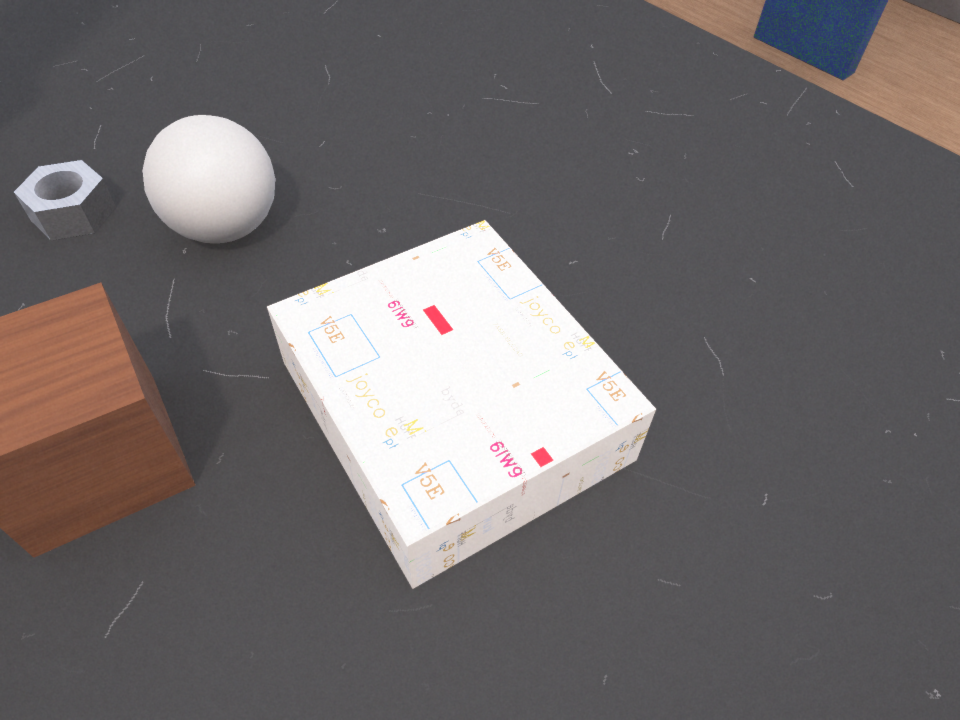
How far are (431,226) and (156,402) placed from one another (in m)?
0.12

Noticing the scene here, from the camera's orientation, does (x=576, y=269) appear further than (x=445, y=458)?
Yes

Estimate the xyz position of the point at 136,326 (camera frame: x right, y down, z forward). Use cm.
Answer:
(-11.2, -1.1, 24.1)

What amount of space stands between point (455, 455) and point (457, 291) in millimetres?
55

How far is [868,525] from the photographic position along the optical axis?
0.670 feet

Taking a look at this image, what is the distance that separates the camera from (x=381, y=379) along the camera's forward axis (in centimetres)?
19.6

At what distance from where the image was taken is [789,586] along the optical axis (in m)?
0.19

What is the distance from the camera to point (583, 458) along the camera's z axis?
190 mm

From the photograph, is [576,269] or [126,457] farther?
[576,269]

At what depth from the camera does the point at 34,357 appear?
17.9cm

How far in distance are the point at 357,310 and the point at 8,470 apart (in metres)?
0.09

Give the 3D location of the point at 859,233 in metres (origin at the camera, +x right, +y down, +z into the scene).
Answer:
(0.143, -0.048, 0.278)

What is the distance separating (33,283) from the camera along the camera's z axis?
251 millimetres

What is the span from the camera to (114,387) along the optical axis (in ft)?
0.57

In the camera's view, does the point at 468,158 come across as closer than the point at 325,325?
No

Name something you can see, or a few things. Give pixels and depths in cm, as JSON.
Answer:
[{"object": "ball", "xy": [209, 179], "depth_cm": 23.4}, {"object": "box", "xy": [457, 395], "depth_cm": 19.3}]

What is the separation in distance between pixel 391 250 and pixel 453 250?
46mm

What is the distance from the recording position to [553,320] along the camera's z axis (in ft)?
0.69
